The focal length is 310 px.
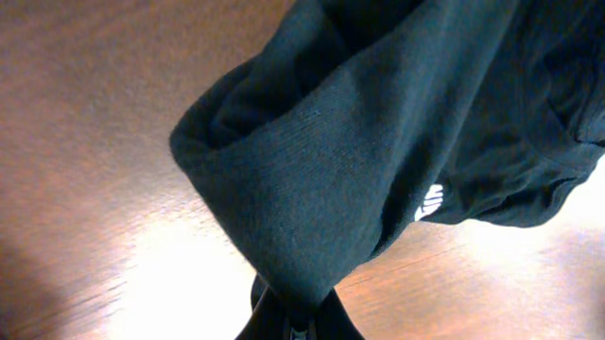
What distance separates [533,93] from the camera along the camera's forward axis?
0.185 meters

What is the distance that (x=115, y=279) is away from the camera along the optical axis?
9.03 inches

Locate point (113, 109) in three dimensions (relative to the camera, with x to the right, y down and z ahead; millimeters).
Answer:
(-110, -36, 176)

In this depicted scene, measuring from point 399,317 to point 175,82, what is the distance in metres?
0.267

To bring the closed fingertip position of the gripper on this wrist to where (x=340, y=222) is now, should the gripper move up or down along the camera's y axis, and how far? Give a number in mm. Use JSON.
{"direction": "up", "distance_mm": 18}

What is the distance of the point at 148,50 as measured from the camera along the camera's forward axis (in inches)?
6.47

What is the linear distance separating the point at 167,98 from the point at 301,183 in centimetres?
12.7

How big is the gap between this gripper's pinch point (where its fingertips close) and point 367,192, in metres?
0.034

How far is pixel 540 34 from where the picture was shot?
0.171 m

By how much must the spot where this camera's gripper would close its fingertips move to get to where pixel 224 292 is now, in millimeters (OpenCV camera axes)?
(-63, 64, 151)

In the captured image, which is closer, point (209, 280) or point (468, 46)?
point (468, 46)

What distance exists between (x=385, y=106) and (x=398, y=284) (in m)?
0.196

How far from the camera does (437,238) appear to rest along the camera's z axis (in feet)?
0.795

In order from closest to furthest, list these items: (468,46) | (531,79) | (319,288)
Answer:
(319,288) → (468,46) → (531,79)

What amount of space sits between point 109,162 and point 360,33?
0.167 m

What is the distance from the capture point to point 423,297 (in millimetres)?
271

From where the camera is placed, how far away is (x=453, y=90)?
15.5cm

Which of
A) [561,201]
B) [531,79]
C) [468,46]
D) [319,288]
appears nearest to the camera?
[319,288]

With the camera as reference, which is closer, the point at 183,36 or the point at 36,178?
the point at 183,36

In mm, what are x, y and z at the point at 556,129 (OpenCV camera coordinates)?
(161, -26, 193)

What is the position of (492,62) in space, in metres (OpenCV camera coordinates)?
(0.108, -0.061, 0.173)

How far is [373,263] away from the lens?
0.812 feet

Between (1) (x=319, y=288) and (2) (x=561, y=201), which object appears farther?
(2) (x=561, y=201)

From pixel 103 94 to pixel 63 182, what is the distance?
0.067 m

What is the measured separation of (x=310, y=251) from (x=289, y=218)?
0.011 meters

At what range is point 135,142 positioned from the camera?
185mm

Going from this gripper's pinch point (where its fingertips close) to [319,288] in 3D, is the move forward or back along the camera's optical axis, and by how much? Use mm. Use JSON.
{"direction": "back", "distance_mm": 21}
